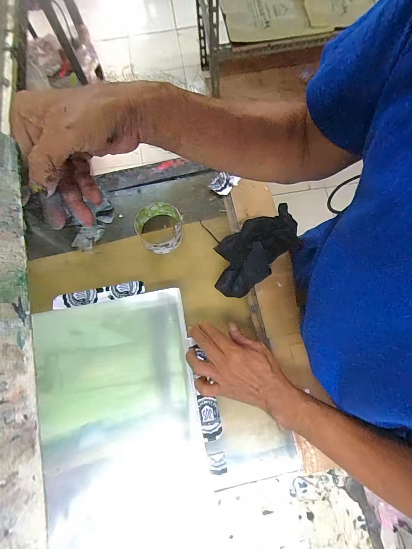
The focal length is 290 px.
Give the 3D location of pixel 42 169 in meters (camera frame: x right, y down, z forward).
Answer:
(-0.121, -0.078, 0.211)

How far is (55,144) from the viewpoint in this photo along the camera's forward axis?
20.2 cm

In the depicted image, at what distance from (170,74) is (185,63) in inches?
3.95

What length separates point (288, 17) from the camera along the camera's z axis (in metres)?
1.036

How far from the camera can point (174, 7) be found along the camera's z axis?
5.414 ft

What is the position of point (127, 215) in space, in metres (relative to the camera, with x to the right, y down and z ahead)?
(-0.147, -0.110, 0.537)

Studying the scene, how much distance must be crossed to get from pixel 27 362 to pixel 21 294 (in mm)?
46

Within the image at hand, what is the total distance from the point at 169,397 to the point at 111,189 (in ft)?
1.553

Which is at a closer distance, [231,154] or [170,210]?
[231,154]

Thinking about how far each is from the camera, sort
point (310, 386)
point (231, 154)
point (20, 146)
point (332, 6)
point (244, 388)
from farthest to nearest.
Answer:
point (332, 6), point (310, 386), point (244, 388), point (231, 154), point (20, 146)

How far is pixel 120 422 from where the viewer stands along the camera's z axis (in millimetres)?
612

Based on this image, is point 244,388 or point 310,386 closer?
point 244,388

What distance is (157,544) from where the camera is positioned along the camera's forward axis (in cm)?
45.6

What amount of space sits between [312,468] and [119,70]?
2012mm

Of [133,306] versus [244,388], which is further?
[133,306]

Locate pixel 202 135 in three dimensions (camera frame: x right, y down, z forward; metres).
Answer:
(-0.004, -0.137, 0.281)

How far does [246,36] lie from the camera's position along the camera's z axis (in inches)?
40.60

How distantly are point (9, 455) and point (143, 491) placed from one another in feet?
1.562

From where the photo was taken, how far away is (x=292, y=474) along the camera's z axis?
43.0 centimetres

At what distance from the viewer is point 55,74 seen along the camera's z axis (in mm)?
1198

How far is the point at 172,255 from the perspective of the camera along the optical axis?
552 millimetres

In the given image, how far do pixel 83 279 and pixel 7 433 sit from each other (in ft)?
1.346

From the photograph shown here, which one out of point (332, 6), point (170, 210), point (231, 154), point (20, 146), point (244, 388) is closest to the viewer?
point (20, 146)
